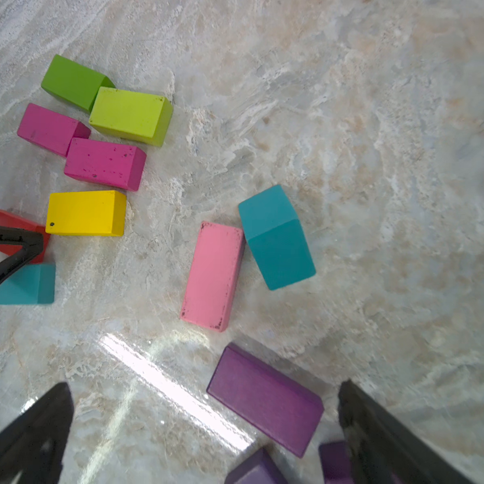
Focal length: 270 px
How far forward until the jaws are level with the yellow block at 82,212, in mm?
Approx. 128 millimetres.
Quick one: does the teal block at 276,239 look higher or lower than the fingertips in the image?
Higher.
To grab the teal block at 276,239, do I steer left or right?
Right.
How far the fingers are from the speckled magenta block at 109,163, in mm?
Approx. 167 millimetres.
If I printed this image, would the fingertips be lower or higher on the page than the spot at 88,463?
Higher.
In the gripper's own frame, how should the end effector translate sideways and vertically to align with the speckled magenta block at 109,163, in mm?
Left by 76 millimetres / up by 46 millimetres.
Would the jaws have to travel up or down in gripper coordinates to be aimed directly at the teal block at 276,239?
Up.
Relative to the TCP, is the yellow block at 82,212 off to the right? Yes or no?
No.
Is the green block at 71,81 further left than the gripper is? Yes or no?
Yes.
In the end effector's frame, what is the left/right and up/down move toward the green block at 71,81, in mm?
Left by 115 millimetres / up by 98 millimetres.
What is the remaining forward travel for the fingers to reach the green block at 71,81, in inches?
Approx. 7.5 inches.
